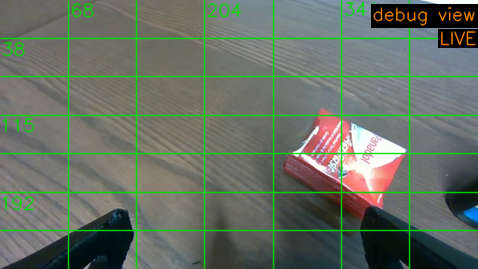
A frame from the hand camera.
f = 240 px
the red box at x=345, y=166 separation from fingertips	14 cm
